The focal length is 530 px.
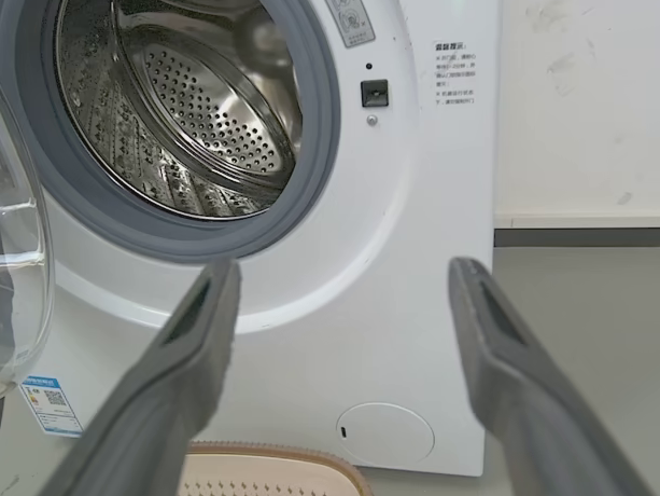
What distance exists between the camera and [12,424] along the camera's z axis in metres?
0.846

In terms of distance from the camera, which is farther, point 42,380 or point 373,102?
point 42,380

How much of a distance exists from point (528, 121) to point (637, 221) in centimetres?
30.1

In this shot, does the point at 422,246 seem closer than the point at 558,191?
Yes

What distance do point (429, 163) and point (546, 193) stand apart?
70.4 centimetres

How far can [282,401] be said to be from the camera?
0.633 meters

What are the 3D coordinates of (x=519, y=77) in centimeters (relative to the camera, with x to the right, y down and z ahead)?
(34.4, -31.1, 96.3)

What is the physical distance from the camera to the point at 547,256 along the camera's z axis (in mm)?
1089

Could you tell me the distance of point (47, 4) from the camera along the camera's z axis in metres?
0.506

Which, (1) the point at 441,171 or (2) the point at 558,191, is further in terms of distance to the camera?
(2) the point at 558,191

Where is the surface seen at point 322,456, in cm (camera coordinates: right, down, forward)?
(-0.8, 21.1, 54.0)

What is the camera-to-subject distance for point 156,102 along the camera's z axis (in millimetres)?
904

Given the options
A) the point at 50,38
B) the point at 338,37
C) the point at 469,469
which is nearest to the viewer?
the point at 338,37

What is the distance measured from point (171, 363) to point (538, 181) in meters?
1.070

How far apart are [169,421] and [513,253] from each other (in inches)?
43.61

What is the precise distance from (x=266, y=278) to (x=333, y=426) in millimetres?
207

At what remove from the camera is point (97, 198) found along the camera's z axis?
0.584 metres

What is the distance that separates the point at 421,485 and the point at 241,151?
59.1 centimetres

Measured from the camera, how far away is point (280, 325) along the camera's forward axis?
0.572m

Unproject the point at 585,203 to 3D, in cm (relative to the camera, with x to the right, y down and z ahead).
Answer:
(50.7, -8.9, 105.2)

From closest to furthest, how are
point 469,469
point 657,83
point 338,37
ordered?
point 338,37 < point 469,469 < point 657,83

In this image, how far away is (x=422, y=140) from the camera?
44.0 centimetres

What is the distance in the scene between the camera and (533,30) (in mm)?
922
